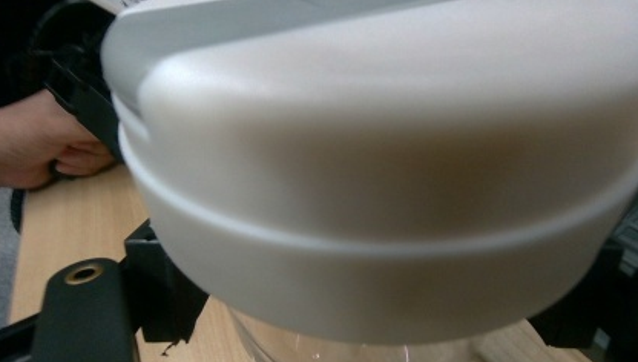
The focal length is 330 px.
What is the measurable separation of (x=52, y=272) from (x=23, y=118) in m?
0.12

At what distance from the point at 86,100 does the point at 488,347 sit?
0.927 feet

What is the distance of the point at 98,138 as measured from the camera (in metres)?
0.23

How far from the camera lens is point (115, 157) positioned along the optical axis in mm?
258

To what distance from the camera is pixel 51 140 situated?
0.813ft

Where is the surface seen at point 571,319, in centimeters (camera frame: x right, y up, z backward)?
(5.5, -3.0, -7.3)

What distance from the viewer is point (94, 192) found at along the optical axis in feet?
0.91

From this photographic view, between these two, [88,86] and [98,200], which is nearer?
[88,86]

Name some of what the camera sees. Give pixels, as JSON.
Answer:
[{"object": "lid", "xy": [376, 151]}]

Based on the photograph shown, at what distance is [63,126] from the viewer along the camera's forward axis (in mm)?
242

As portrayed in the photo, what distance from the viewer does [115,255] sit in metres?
0.23

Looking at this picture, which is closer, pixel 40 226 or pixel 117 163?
pixel 40 226

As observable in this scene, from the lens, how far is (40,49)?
22.0cm

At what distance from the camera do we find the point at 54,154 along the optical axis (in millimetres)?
261

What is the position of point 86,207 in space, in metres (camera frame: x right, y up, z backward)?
(-0.186, -0.022, -0.265)

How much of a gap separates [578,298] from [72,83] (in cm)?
28.7

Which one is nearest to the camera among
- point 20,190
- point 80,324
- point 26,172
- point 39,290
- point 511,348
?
point 80,324

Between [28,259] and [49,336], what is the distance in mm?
243
